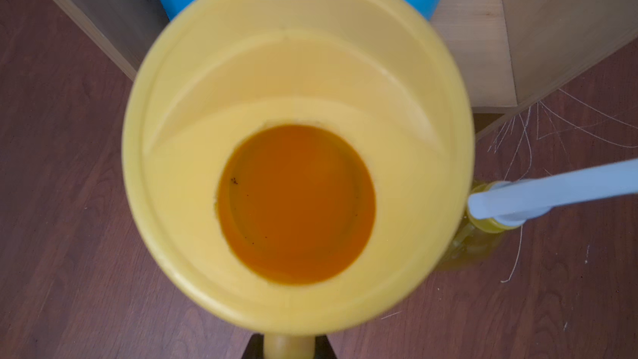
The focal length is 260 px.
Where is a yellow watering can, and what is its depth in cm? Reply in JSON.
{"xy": [301, 53], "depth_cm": 6.5}
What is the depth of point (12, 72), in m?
0.382
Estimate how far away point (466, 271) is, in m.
0.292
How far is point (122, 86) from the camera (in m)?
0.367
